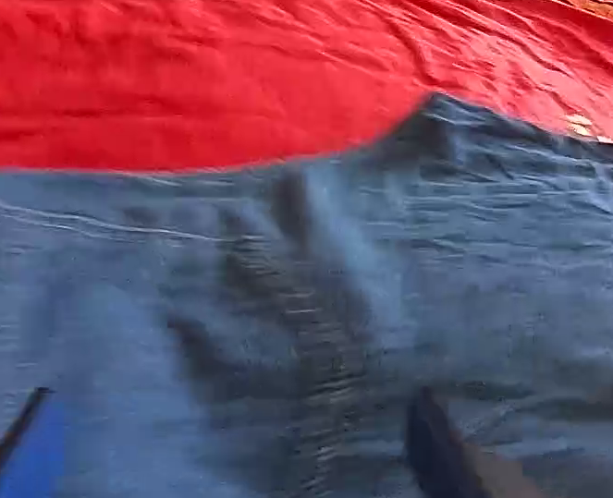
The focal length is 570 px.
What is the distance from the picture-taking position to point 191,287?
0.585 ft

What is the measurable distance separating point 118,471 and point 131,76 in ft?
0.741

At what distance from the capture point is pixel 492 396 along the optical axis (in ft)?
0.580

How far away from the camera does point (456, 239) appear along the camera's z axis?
0.220 m

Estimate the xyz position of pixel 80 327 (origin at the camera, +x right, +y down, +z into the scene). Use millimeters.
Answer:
(-64, 23, 152)

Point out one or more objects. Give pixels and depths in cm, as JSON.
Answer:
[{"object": "red bedspread", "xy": [241, 37], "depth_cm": 33.9}]

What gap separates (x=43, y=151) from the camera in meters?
0.243

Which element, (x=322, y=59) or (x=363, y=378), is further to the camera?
(x=322, y=59)

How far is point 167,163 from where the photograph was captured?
0.806 ft

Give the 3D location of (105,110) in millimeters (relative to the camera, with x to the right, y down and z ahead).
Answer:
(-100, -71, 268)

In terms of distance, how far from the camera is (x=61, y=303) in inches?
6.04

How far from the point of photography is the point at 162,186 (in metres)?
0.201

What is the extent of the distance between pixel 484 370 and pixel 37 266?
147 mm

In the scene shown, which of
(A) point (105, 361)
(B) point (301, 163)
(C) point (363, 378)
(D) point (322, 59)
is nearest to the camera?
(A) point (105, 361)

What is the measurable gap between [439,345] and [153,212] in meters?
0.108

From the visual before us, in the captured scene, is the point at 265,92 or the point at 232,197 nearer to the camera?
the point at 232,197

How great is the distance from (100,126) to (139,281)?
12.1cm

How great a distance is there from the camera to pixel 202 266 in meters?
0.184
